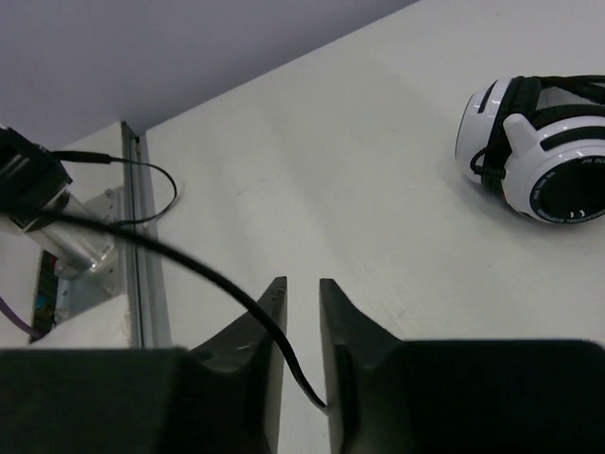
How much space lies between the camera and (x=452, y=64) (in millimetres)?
515

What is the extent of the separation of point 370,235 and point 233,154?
25.1 cm

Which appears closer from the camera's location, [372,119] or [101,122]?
[372,119]

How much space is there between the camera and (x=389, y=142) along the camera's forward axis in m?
0.451

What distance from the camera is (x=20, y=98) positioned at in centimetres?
58.9

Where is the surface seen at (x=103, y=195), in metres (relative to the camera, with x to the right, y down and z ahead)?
(-0.292, -0.049, 0.529)

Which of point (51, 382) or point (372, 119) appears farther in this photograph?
point (372, 119)

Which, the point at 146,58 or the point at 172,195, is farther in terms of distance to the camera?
the point at 146,58

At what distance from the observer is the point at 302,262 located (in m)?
0.377

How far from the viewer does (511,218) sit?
1.122 feet

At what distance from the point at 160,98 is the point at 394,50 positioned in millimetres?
411

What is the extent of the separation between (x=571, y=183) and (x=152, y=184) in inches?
19.47

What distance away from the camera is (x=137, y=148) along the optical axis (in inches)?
24.63

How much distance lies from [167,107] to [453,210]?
1.783ft

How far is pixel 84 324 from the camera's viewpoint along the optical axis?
0.396 meters

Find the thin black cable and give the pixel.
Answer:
(189, 265)

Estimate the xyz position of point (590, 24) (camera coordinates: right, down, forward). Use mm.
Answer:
(374, -271, 486)

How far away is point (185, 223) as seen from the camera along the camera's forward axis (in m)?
0.462
